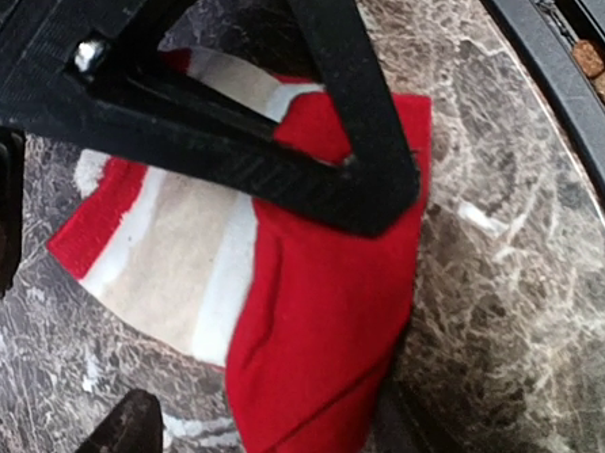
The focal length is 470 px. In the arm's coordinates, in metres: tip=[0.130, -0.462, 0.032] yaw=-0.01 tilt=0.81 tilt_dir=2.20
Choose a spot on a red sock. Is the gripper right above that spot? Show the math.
Red sock: pixel (309, 309)
Spot straight below the gripper: (267, 408)
Error right in the picture: about 0.012 m
Error up in the picture: about 0.023 m
Picture right, in the arm's axes = (cos(yaw), sin(yaw)) = (cos(-0.01), sin(-0.01)) = (1.000, -0.010)
Picture up, in the arm's axes = (-sin(yaw), cos(yaw)) = (0.010, 1.000)
Move = error right * picture right + error up * picture up = 0.012 * (1.000, -0.010) + 0.023 * (0.010, 1.000) = (0.012, 0.023) m
Goal = tip + move = (0.130, -0.462) + (0.012, 0.023) = (0.142, -0.439) m
Distance to move = sqrt(0.012^2 + 0.023^2) = 0.026 m
Lined up (within 0.02 m)? 0.026 >= 0.02, so no
